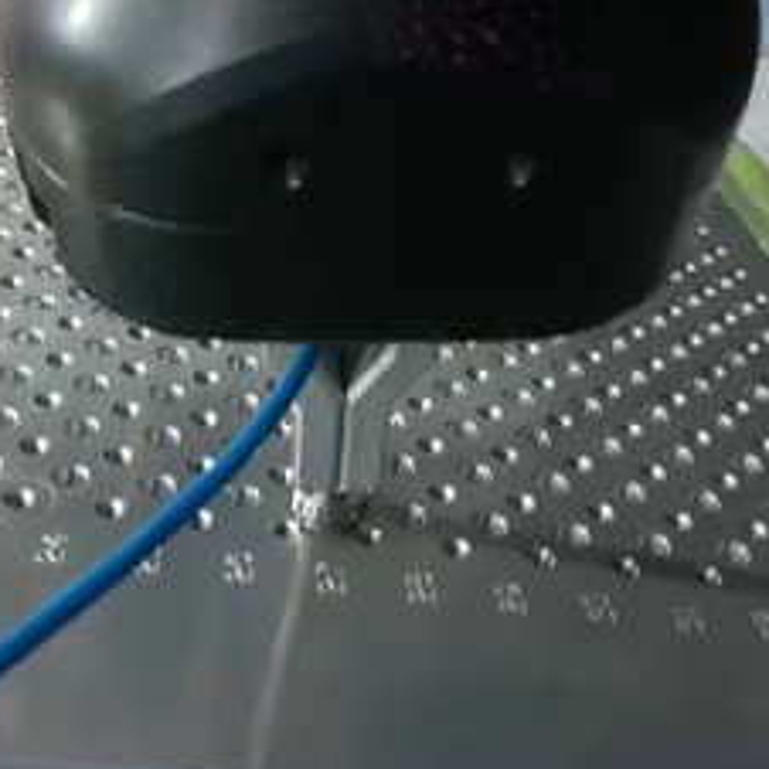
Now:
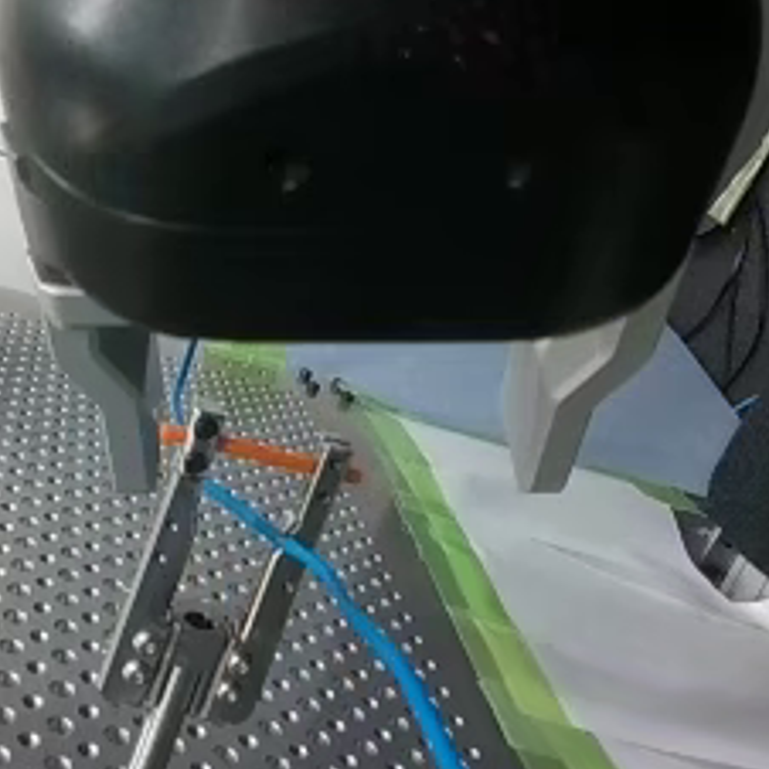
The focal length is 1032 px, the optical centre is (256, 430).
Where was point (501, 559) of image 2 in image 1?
out of view
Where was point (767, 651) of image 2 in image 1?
out of view
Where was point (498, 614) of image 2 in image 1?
out of view
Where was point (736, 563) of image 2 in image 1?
out of view
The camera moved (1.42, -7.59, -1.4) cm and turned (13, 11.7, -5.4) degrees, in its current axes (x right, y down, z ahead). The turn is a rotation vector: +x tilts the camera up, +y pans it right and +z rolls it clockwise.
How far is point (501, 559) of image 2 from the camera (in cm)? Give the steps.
Match in image 1: out of view, so can't triangulate
Depth by eye ≈ 63.6 cm
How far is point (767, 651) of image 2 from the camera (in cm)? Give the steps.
Match in image 1: out of view, so can't triangulate
Depth by eye ≈ 69.7 cm
